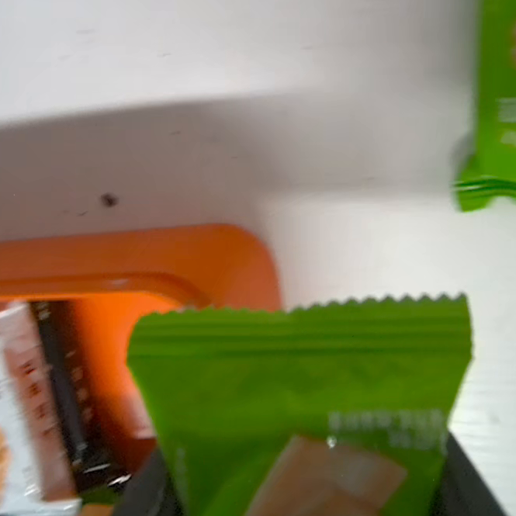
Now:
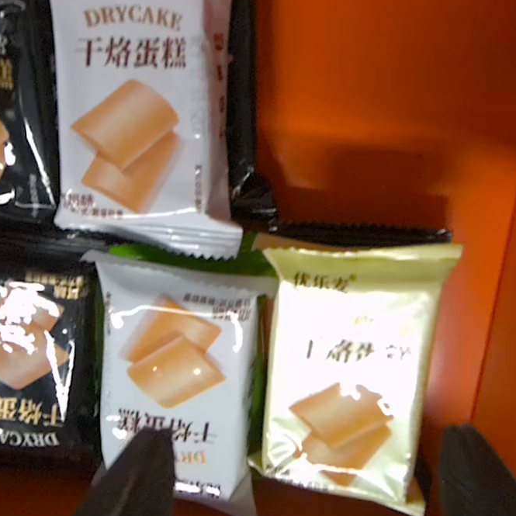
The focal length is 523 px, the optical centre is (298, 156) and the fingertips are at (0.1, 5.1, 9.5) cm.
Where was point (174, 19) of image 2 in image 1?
out of view
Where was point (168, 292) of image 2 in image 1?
out of view
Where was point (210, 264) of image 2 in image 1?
out of view
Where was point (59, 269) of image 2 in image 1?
out of view
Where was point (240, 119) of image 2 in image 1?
[67, 413]
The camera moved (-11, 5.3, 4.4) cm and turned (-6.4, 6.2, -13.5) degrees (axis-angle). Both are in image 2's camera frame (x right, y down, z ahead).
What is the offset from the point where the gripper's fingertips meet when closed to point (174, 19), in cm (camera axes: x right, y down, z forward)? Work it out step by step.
In image 1: out of view, so can't triangulate
Depth ≈ 13.3 cm
Right of the camera ≈ -3.2 cm
Down from the camera ≈ -3.3 cm
Offset = (right, down, depth) - fingertips = (-3.2, -3.3, 13.3) - (0.1, 5.1, 9.5) = (-3.3, -8.4, 3.8) cm
Between the fingers? no
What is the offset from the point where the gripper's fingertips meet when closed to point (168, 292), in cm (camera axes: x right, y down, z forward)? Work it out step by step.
In image 1: out of view, so can't triangulate
Depth ≈ 14.7 cm
Right of the camera ≈ -3.7 cm
Down from the camera ≈ 3.6 cm
Offset = (right, down, depth) - fingertips = (-3.7, 3.6, 14.7) - (0.1, 5.1, 9.5) = (-3.8, -1.5, 5.2) cm
Between the fingers? no
